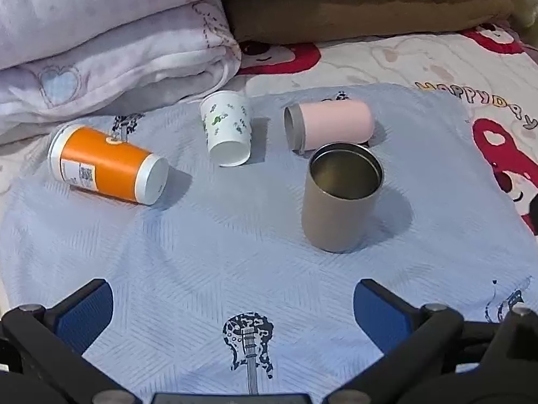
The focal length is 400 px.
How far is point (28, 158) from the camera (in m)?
0.545
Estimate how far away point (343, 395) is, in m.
0.061
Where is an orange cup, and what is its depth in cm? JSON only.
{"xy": [84, 157], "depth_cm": 44.5}
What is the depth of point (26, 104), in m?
0.532
